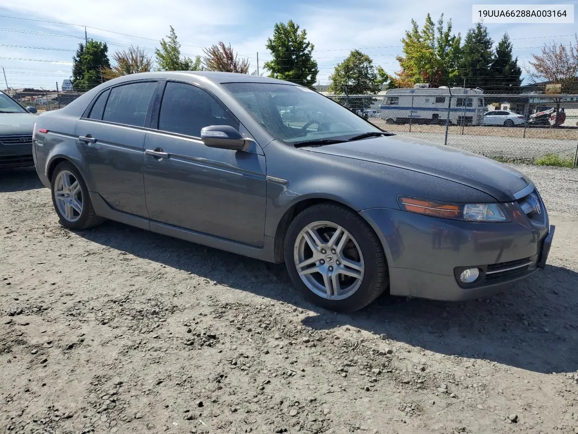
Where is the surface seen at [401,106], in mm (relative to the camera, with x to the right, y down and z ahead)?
(7369, -7250, 30391)

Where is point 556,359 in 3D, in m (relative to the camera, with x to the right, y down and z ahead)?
(1.56, 0.83, 2.72)

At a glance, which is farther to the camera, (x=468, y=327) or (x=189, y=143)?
(x=189, y=143)

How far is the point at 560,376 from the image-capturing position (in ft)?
8.36

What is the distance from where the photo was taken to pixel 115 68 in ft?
140

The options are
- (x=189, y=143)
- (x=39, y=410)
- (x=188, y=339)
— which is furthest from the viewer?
(x=189, y=143)

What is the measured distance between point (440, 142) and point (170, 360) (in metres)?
15.4

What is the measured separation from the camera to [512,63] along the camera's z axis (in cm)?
4431

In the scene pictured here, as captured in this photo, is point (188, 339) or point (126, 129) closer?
point (188, 339)

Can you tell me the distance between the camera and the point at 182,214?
3930 millimetres

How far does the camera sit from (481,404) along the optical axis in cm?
230

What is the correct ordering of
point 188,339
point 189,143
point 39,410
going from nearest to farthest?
point 39,410 → point 188,339 → point 189,143

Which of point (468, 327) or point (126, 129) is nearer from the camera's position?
point (468, 327)

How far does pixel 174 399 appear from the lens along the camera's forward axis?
7.60ft

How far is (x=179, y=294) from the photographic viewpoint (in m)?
3.57

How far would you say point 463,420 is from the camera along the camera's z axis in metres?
2.18

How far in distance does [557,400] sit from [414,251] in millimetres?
1056

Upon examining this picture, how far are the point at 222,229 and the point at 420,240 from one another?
5.24 ft

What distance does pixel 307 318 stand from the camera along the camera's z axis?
3.18m

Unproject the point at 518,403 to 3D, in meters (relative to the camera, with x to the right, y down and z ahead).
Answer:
(1.14, 0.93, 2.30)

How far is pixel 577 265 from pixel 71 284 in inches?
174

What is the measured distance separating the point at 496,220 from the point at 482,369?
0.89 meters

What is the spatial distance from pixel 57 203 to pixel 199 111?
232 centimetres
